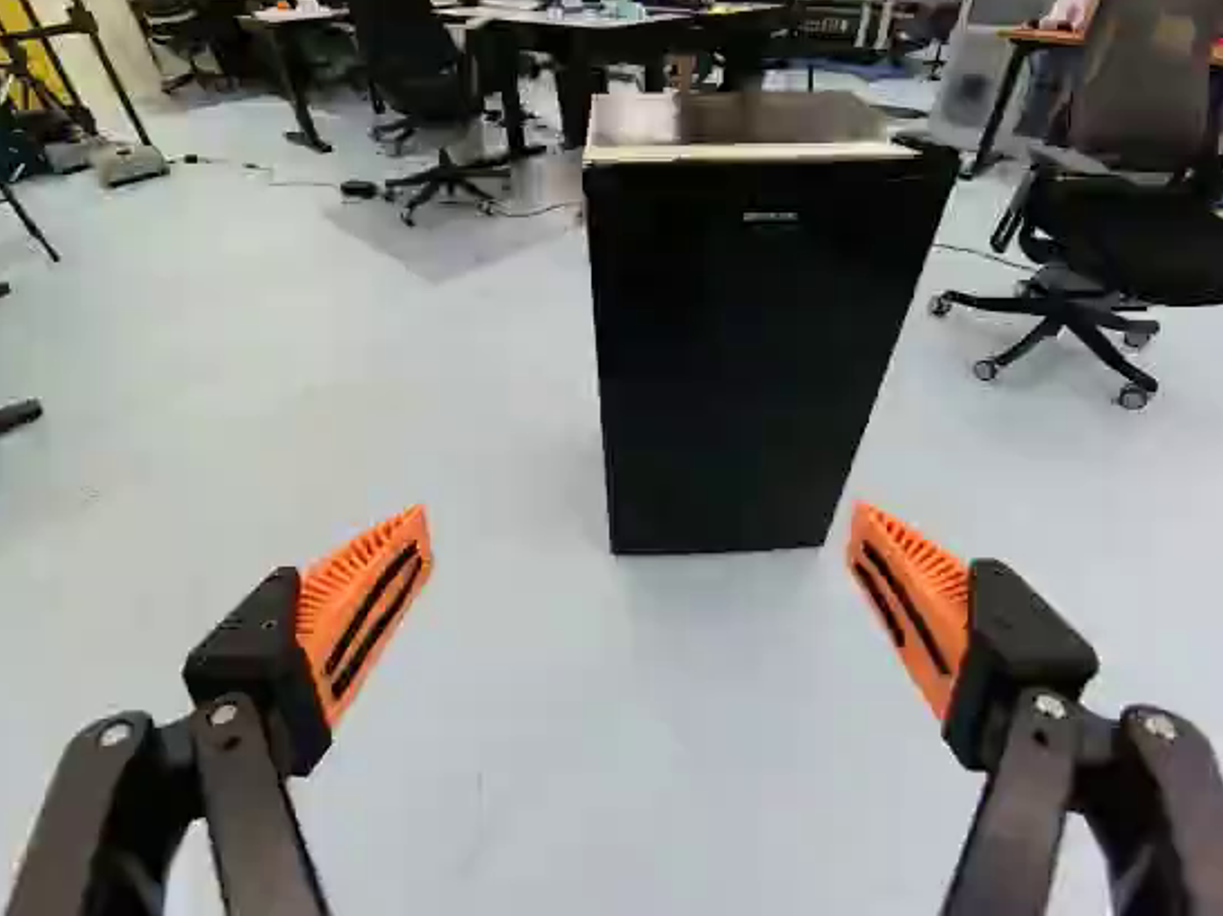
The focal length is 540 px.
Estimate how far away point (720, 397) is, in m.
0.856
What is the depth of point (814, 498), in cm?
102.7
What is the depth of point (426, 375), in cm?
157.2
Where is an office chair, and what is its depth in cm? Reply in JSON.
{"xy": [1154, 88], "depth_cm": 126.9}
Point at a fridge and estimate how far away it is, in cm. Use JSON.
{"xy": [767, 334], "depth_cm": 78.3}
